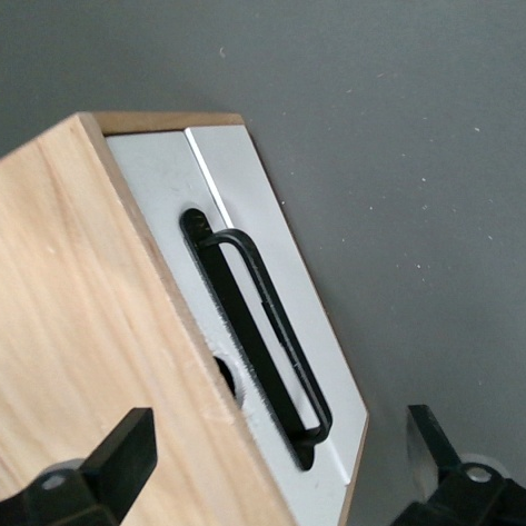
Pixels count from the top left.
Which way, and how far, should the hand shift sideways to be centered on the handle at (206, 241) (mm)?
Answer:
Probably 56 millimetres to the left.
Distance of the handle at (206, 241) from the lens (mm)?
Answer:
The handle at (206, 241) sits about 276 millimetres away.
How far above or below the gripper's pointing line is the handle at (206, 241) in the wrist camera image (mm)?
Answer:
Approximately 71 millimetres up.
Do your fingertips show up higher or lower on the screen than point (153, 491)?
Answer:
In the 2D image, the fingertips appear higher than point (153, 491).
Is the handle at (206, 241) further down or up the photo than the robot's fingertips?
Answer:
In the photo, the handle at (206, 241) appears further up.
